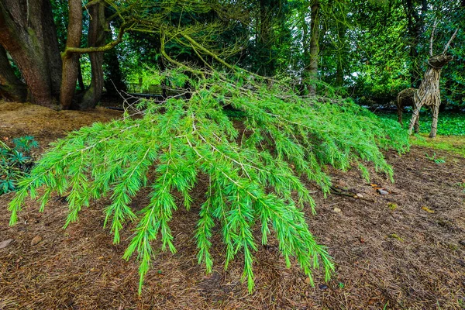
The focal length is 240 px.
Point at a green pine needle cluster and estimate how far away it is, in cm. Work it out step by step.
Pixel: (217, 155)
Edge pixels: (22, 186), (406, 146)
Span in the image = √((406 - 22)² + (186 - 146)²) = 386 px
Real span ≈ 283.6 cm
Depth = focal length × real span / span in the image = 240 × 283.6 / 386 = 176.3 cm
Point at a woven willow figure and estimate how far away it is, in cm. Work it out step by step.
Pixel: (431, 87)
Edge pixels: (417, 132), (436, 24)
Span in the image = √((436 - 417)² + (132 - 24)²) = 110 px
Real span ≈ 209.4 cm
Depth = focal length × real span / span in the image = 240 × 209.4 / 110 = 456.9 cm
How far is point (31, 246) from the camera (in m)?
2.093
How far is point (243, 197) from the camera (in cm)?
150.3
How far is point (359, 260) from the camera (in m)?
2.084
